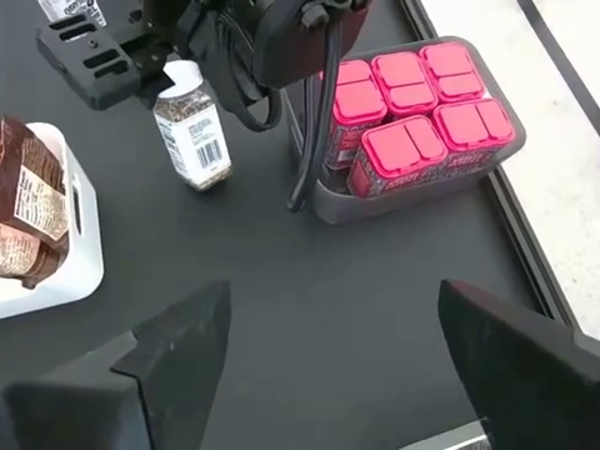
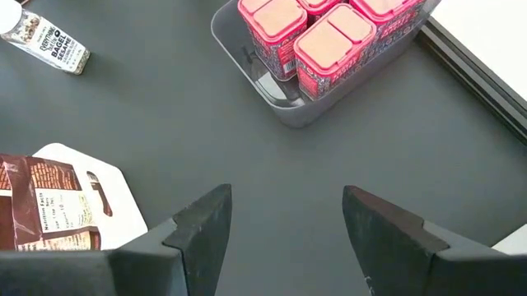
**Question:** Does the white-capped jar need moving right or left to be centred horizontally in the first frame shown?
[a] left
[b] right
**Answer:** b

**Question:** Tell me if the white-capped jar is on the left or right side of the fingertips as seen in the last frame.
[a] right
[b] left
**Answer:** b

